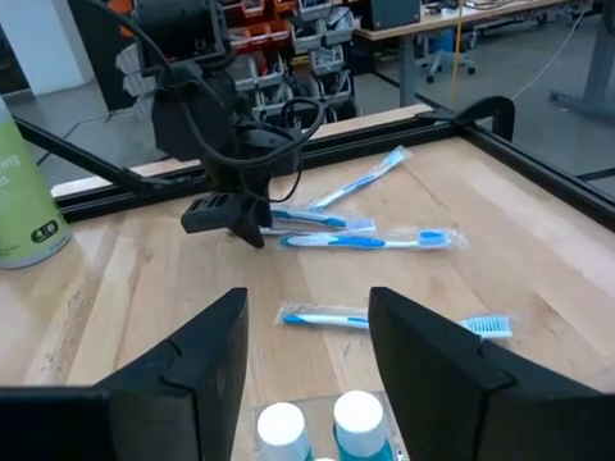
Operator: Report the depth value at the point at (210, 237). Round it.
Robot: 52 cm.
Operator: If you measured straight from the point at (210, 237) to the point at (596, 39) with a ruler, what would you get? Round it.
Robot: 295 cm.
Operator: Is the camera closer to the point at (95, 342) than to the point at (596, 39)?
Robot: Yes.
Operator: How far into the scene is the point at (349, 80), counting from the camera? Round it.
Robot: 225 cm.
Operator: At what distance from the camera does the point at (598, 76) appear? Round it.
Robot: 262 cm.
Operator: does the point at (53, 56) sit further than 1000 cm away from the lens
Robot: No.
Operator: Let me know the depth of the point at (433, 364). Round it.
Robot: 7 cm.
